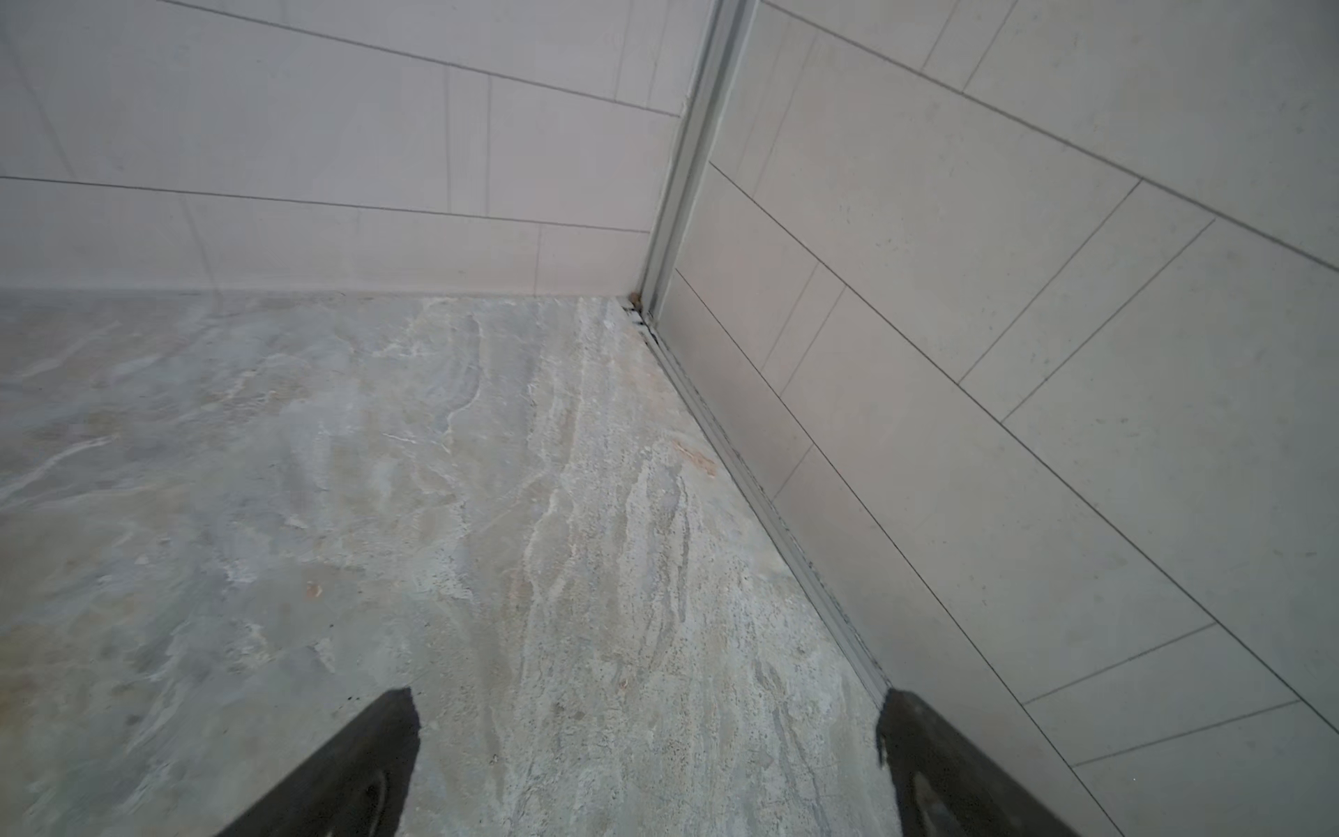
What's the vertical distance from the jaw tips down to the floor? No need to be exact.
20cm.
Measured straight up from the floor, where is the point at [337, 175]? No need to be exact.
10cm.
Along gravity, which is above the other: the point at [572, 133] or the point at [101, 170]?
The point at [572, 133].
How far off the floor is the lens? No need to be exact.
30cm.
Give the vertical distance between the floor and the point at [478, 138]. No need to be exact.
14cm.
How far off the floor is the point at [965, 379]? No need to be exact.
17cm.
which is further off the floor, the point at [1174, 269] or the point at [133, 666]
The point at [1174, 269].
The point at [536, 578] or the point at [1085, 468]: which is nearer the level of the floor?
The point at [536, 578].
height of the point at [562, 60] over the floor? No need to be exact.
21cm.
